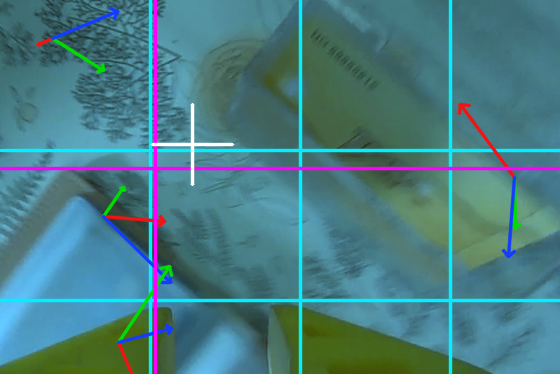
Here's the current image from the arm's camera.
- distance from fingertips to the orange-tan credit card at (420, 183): 93 mm.
